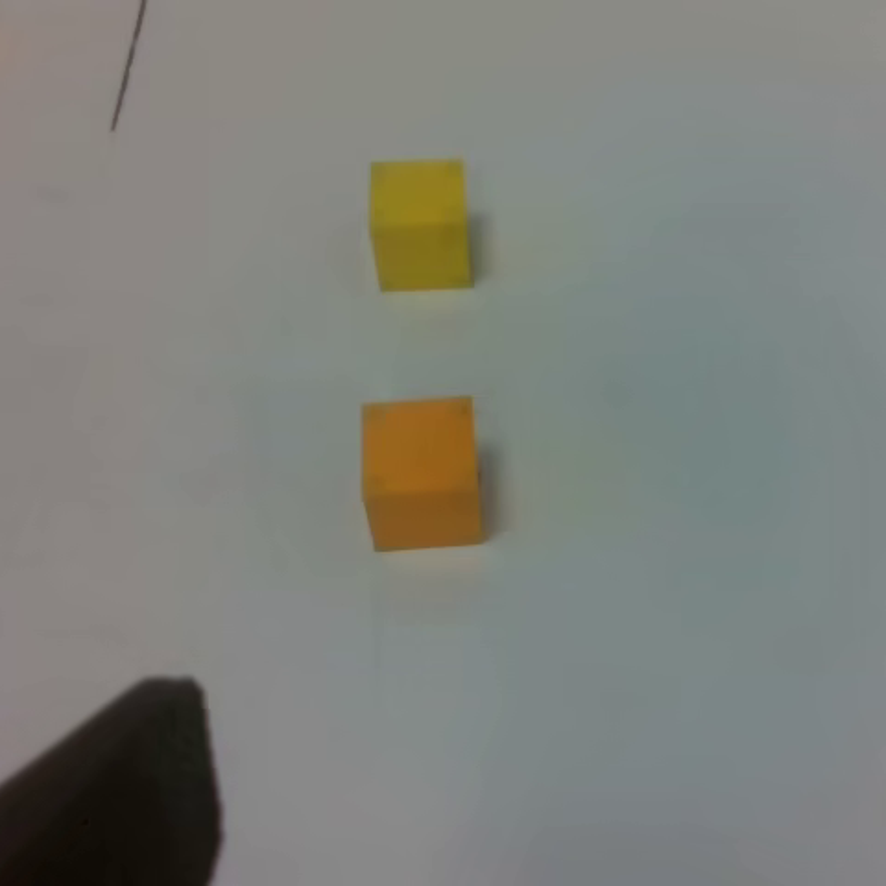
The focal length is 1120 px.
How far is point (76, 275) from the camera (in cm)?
49.7
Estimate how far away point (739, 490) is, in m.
0.44
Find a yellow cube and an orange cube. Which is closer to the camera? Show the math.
Yellow cube: at (419, 224), depth ≈ 46.1 cm
Orange cube: at (419, 475), depth ≈ 38.3 cm
Comparison: 38.3 < 46.1
Answer: orange cube
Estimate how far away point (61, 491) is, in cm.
42.5
